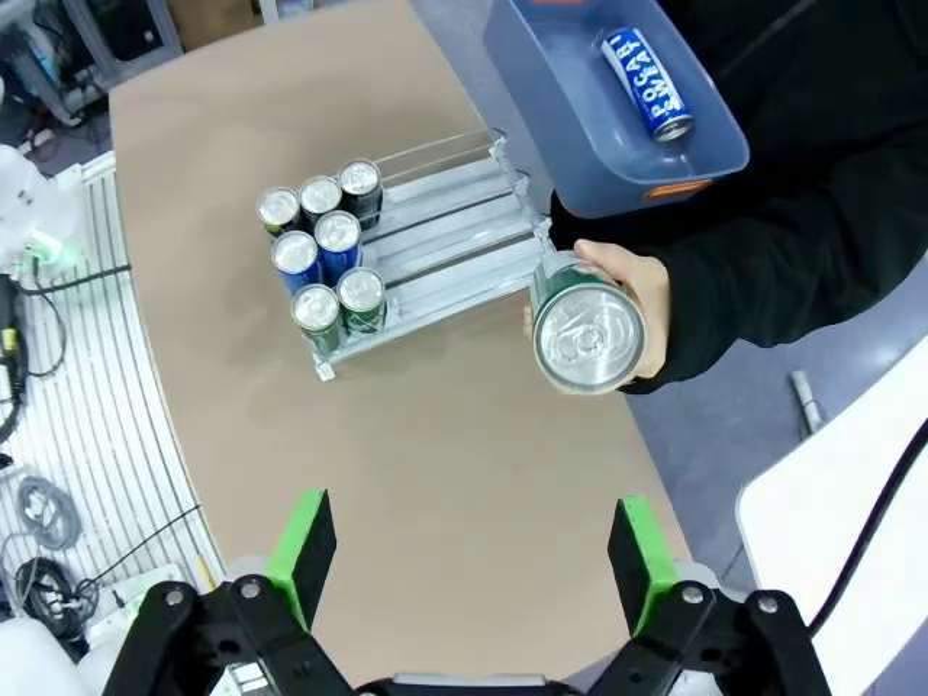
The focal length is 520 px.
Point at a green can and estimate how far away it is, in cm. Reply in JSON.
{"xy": [363, 296], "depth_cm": 55.8}
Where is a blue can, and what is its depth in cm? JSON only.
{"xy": [645, 80], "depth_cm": 47.7}
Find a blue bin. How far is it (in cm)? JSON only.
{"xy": [606, 170], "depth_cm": 39.8}
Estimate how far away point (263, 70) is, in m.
0.763
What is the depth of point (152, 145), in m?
0.710
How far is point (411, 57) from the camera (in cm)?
80.2
